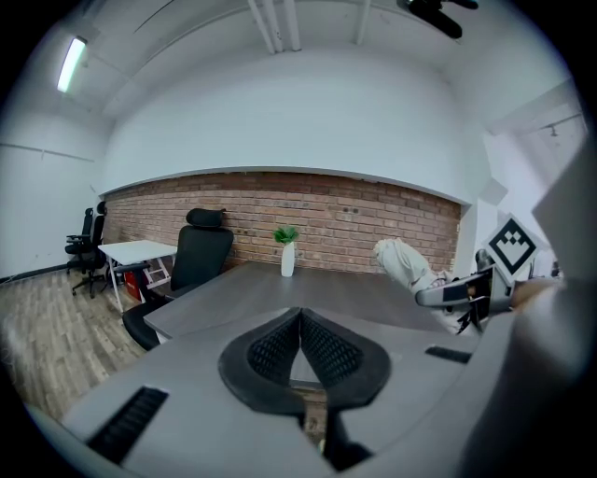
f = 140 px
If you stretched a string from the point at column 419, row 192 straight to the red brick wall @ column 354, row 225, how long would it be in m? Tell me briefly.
It's about 0.63 m.

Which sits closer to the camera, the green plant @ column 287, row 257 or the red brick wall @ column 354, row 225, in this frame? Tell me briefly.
The green plant is in front.

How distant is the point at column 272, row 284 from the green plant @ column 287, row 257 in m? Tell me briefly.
The distance is about 0.18 m.

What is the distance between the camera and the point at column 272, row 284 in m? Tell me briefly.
Estimated at 0.69 m.

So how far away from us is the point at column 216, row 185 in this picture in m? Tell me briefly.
It's about 1.04 m away.

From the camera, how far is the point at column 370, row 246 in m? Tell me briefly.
About 0.97 m from the camera.

